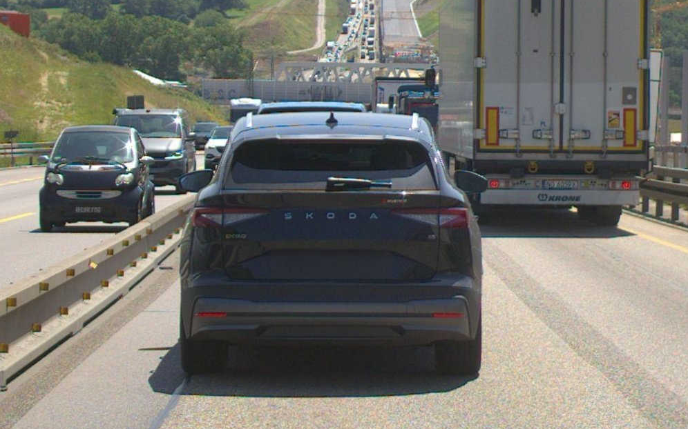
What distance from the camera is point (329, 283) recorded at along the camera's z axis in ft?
43.3

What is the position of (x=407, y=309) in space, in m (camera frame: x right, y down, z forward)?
(0.36, 0.52, 13.17)

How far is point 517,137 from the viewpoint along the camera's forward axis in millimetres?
34448

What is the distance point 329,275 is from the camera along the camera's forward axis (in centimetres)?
1328

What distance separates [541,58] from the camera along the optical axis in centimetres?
3442

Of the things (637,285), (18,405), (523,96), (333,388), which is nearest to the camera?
(18,405)

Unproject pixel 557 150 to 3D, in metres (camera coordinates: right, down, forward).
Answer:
(3.10, -0.93, 34.41)

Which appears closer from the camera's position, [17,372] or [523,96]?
[17,372]

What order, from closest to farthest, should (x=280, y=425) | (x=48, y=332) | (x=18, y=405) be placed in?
(x=280, y=425) → (x=18, y=405) → (x=48, y=332)

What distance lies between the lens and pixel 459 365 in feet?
45.2

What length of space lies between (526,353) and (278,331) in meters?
3.21

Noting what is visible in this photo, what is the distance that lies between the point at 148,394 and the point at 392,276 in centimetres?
156

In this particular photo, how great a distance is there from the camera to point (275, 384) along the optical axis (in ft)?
45.7

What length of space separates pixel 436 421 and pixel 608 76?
22.6m

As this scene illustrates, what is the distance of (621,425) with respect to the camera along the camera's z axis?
482 inches

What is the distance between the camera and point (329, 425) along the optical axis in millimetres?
12110

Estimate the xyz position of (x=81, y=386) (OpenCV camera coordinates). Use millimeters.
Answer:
(-1518, 993, 13784)

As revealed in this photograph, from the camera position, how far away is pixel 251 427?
12013 millimetres

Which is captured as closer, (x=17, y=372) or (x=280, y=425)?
(x=280, y=425)

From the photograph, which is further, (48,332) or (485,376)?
(48,332)

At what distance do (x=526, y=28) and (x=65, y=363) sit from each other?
66.3ft

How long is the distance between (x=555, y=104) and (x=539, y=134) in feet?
1.63

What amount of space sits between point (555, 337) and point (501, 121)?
17.2m
